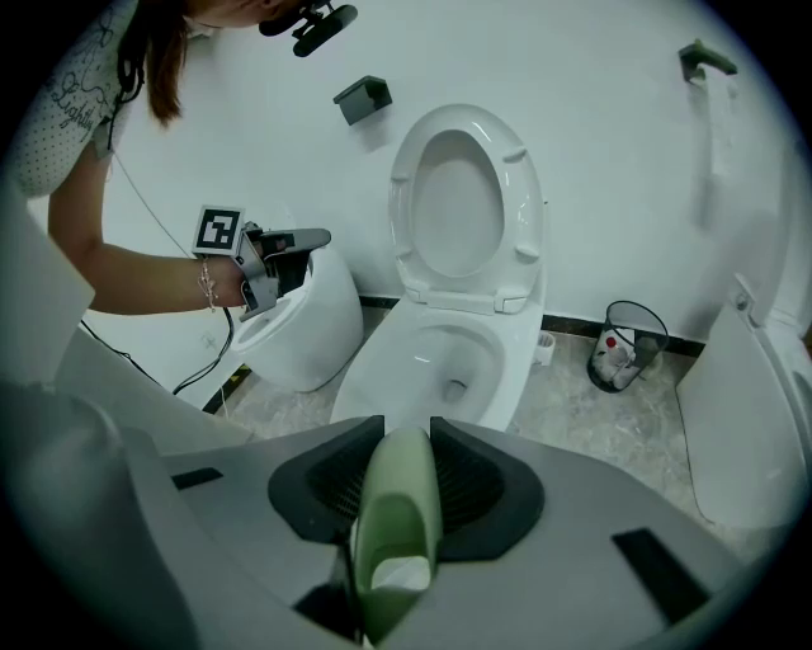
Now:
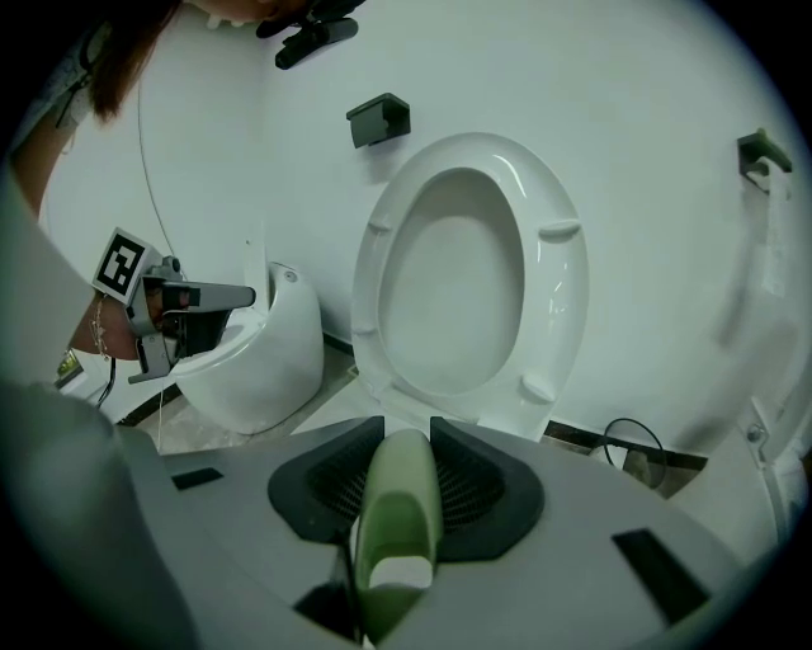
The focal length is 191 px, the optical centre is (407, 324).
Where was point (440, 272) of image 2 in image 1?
[448, 200]
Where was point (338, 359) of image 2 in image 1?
[373, 313]
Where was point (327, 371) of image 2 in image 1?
[364, 326]
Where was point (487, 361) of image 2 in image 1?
[493, 249]
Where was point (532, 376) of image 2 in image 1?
[521, 244]
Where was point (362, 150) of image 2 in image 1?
[355, 126]
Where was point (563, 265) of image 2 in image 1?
[521, 174]
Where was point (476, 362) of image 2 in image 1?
[486, 253]
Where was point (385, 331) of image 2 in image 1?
[419, 252]
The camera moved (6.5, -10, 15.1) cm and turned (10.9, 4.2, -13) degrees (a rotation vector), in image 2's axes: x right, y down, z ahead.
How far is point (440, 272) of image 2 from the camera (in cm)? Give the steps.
Match in image 1: (448, 200)
Lens distortion: too large to triangulate
Estimated depth ~ 29.7 cm
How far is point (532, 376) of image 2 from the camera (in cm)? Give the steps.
Match in image 1: (521, 244)
Lens distortion: too large to triangulate
Estimated depth ~ 20.1 cm
